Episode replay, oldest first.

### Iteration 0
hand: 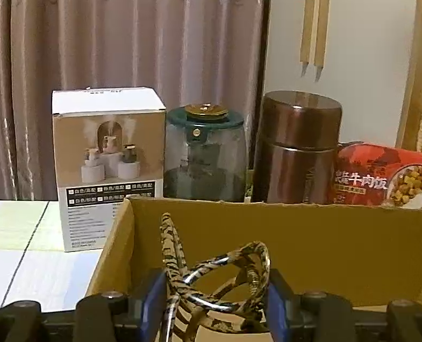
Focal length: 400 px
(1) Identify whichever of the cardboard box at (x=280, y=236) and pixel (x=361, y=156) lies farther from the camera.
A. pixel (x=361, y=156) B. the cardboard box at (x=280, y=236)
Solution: A
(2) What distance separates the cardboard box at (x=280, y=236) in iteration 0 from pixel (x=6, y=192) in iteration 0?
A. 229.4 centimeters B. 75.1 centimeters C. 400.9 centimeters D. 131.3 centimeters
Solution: D
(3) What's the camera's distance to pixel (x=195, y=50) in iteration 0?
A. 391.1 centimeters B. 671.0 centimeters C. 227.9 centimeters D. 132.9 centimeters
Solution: D

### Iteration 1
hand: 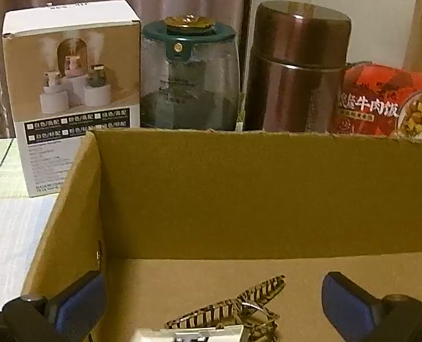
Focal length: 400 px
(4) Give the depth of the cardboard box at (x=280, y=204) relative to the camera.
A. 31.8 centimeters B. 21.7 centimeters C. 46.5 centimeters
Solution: A
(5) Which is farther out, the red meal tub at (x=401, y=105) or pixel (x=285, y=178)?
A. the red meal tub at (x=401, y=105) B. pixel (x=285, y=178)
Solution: A
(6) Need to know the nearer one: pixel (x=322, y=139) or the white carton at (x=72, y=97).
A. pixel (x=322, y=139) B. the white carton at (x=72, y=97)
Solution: A
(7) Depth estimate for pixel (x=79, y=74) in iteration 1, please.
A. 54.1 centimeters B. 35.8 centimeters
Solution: B

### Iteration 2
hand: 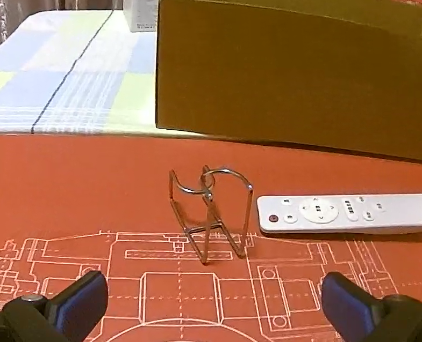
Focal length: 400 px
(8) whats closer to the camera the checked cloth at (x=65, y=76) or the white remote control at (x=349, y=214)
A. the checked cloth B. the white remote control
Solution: B
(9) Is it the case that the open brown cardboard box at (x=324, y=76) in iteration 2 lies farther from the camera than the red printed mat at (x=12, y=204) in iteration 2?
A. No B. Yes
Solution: B
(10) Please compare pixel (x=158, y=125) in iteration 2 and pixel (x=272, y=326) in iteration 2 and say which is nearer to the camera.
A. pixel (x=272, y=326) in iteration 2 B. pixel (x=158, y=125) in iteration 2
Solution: A
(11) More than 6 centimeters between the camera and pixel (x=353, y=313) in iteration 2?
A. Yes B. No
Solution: A
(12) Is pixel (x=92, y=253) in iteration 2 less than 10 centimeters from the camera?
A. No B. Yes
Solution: A
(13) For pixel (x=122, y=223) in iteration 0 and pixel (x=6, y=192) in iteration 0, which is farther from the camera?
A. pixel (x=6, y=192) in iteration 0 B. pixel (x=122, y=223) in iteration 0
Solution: A
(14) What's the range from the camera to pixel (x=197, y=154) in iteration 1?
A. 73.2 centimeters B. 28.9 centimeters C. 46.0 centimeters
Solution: B
